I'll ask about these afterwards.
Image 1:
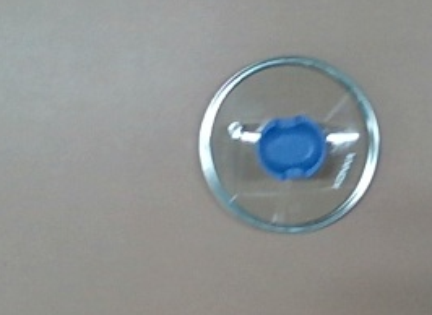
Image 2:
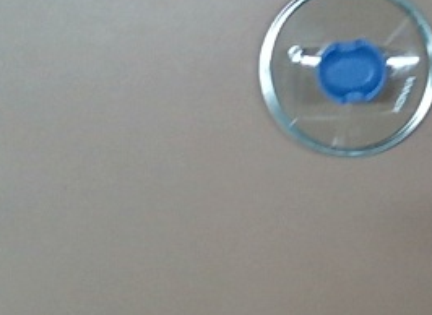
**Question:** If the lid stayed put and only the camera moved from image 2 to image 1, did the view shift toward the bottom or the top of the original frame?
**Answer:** The top.

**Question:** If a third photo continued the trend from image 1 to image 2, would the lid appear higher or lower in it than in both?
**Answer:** Higher.

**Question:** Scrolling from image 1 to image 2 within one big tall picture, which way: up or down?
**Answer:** Down.

